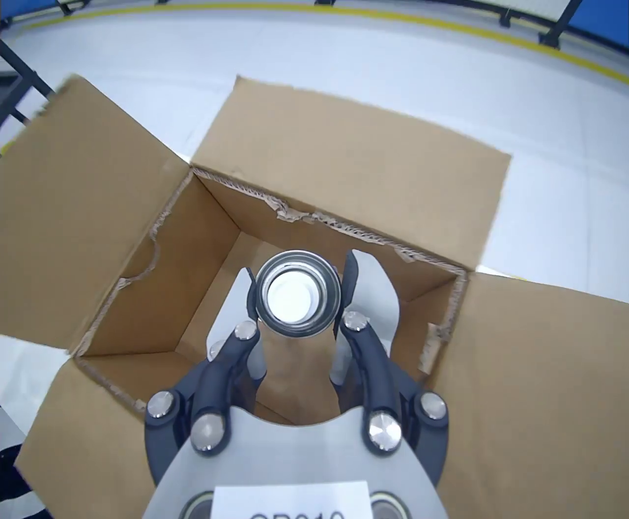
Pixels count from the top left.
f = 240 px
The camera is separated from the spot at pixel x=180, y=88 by 139.6 centimetres.
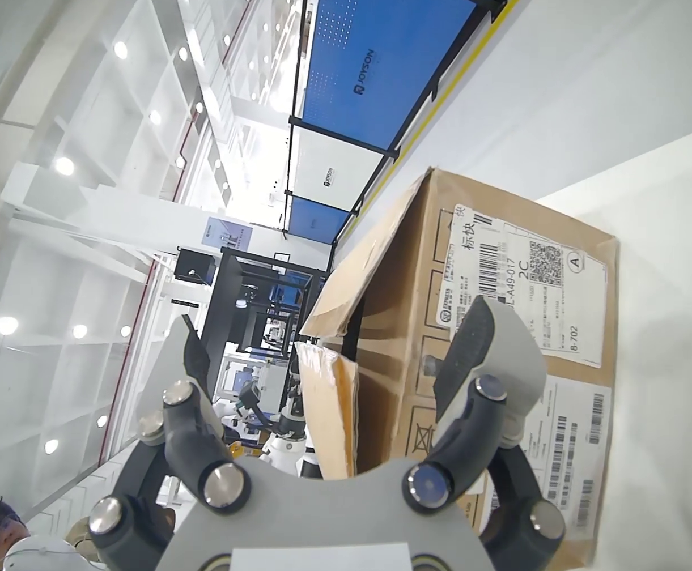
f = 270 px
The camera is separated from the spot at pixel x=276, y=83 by 549.2 centimetres.
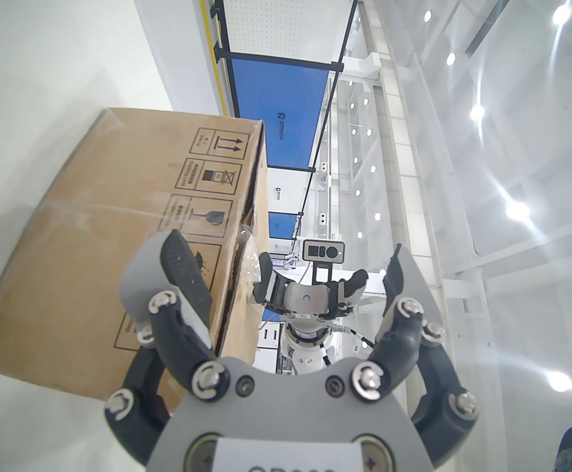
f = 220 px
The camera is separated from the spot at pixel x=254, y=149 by 18.1 centimetres.
